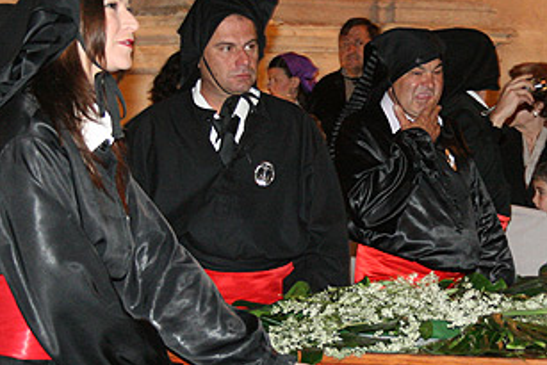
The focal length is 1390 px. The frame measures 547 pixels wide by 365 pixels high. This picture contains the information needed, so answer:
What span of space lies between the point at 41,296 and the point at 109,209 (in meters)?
0.30

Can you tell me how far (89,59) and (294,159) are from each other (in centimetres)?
174

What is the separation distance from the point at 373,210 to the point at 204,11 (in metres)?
1.00

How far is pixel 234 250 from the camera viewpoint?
5.05m

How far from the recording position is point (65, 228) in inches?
134

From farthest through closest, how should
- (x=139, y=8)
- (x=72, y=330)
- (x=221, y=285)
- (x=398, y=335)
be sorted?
(x=139, y=8), (x=221, y=285), (x=398, y=335), (x=72, y=330)

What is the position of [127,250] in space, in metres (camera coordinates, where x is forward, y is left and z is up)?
(3.59, 0.37, -0.17)

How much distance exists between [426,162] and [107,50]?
81.8 inches

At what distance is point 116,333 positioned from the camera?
134 inches

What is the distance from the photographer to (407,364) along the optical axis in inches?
159

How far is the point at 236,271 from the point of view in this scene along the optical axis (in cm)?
506

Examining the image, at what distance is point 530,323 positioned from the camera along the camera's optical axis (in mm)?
4203

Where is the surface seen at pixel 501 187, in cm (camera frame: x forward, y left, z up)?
(598, -99, -2)

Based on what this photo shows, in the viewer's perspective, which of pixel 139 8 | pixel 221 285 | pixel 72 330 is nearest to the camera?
pixel 72 330

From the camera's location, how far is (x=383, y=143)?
540 centimetres

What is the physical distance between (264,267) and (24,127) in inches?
71.7

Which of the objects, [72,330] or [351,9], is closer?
[72,330]

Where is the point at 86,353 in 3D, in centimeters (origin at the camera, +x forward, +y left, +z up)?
(337, 45, -41)

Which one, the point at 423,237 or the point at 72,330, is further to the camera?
the point at 423,237

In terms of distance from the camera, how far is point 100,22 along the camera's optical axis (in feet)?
11.7

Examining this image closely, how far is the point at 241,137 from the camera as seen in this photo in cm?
520

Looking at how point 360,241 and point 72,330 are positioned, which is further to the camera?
point 360,241

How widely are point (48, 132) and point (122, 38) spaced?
33cm
